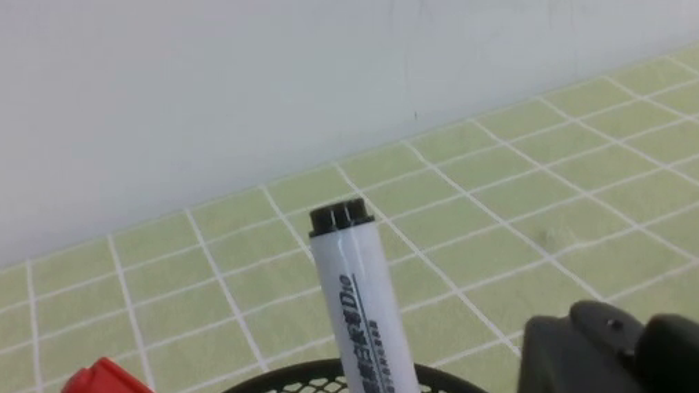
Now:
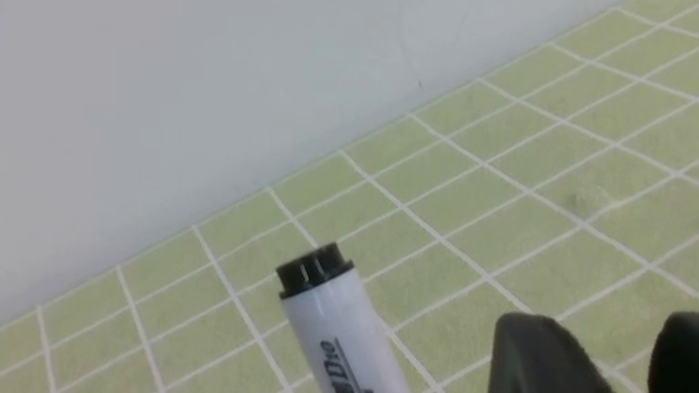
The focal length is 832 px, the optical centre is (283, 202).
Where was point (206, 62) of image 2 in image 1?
[224, 59]
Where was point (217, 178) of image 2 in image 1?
[215, 169]
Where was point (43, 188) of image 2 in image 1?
[52, 150]
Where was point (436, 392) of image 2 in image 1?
hidden
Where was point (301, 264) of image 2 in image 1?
[331, 210]
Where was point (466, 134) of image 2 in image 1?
[453, 165]
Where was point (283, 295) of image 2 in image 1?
[311, 236]
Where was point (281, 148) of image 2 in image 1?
[280, 151]
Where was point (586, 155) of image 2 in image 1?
[560, 199]
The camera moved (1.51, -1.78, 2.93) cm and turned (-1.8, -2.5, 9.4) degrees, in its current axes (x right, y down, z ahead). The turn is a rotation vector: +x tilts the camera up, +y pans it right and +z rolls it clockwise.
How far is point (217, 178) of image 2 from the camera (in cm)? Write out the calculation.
Match in image 1: (215, 169)
Lens distortion: small
Without the rotation = (215, 169) rotated by (1.8, 2.5, -9.4) degrees = (245, 152)
Disparity in x = 245 − 217 = 28 px
Pixels from centre = 245 − 283 = -38 px
Depth = (focal length × move right − pixels from centre × move ahead) / disparity = (832 × 1.51 − (-38) × 2.93) / 28 = (1256.32 − (-111.34)) / 28 = 1367.66 / 28 = 48.8 cm
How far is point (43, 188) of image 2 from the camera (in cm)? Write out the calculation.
Match in image 1: (52, 150)
Lens distortion: small
Without the rotation = (52, 150) rotated by (1.8, 2.5, -9.4) degrees = (83, 160)
Disparity in x = 83 − 43 = 40 px
Pixels from centre = 83 − 283 = -200 px
Depth = (focal length × move right − pixels from centre × move ahead) / disparity = (832 × 1.51 − (-200) × 2.93) / 40 = (1256.32 − (-586)) / 40 = 1842.32 / 40 = 46.1 cm
